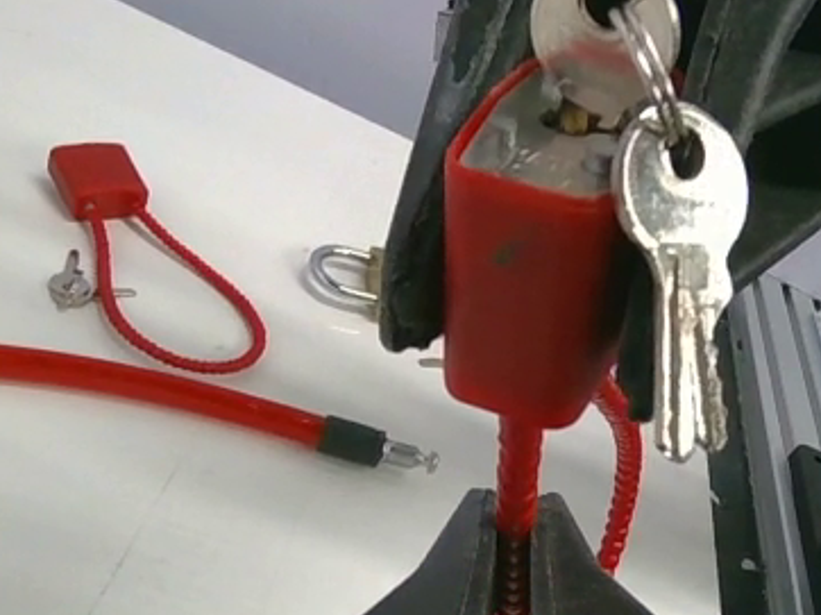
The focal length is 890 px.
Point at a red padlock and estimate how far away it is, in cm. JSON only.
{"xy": [540, 255], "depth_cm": 8.4}
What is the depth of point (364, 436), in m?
0.358
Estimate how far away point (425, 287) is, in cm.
9.2
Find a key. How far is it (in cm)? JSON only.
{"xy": [688, 221], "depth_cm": 8.2}
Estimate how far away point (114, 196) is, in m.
0.394
